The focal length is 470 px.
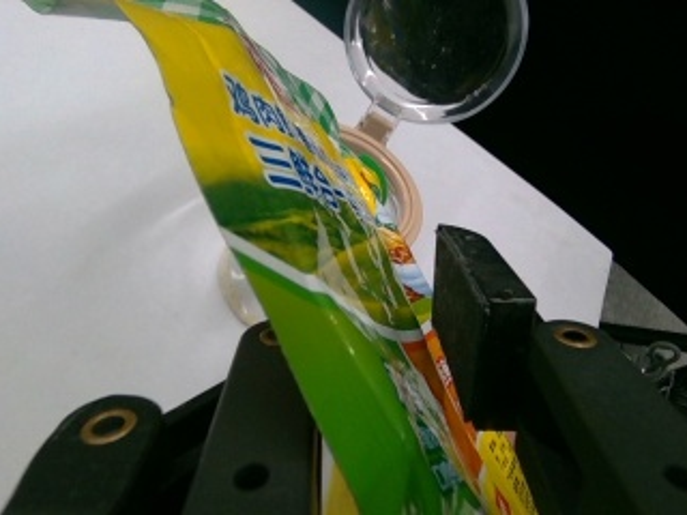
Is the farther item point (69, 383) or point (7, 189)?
point (7, 189)

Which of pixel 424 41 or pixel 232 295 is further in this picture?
pixel 232 295

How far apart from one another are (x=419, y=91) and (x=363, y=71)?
29 mm

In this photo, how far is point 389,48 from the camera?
0.219m

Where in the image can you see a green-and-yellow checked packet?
(269, 194)

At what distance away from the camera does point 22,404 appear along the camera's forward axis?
0.664 ft

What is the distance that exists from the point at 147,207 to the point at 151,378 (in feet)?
0.335

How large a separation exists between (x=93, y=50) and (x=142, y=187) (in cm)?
11.7

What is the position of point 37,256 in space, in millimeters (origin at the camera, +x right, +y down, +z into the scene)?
(-154, 0, 235)

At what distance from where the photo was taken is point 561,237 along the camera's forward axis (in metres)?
0.420

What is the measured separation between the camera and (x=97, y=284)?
240 mm

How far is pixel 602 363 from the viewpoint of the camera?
6.7 cm

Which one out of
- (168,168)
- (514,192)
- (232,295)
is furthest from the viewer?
(514,192)

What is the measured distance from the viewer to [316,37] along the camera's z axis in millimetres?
428

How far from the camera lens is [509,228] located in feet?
1.302

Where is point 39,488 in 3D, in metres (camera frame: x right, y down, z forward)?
(-0.033, 0.025, 0.051)

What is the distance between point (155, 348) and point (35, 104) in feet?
0.554

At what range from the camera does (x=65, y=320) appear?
0.741ft
